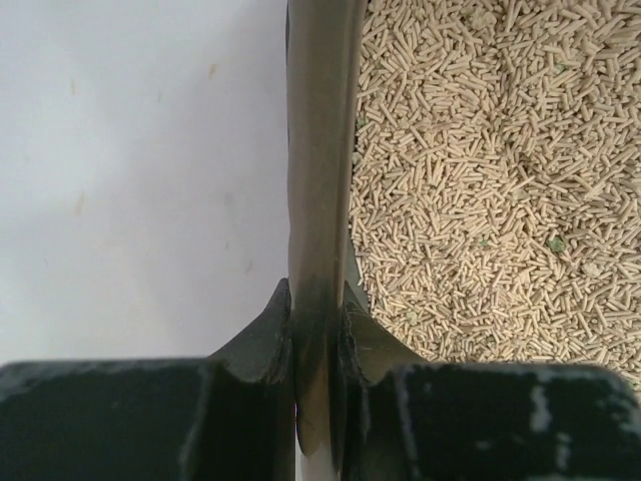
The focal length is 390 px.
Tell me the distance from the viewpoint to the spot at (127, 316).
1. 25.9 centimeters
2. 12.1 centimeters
1.

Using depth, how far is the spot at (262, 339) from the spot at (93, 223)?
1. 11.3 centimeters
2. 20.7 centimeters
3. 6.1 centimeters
2.

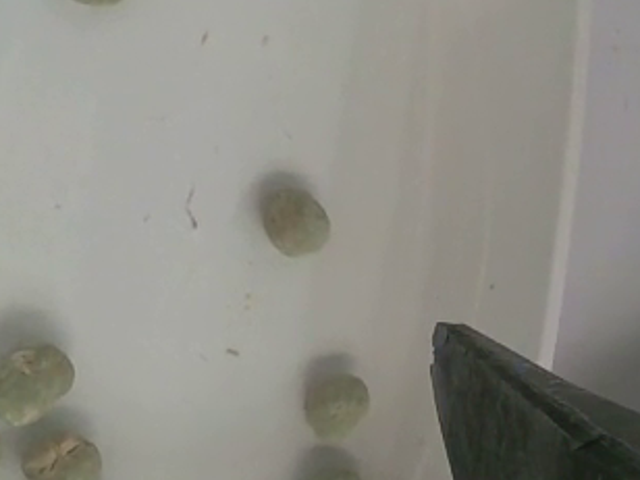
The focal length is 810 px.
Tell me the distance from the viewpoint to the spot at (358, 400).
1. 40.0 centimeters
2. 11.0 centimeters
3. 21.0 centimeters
1.

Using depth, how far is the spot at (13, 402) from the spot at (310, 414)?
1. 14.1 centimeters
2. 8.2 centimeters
1.

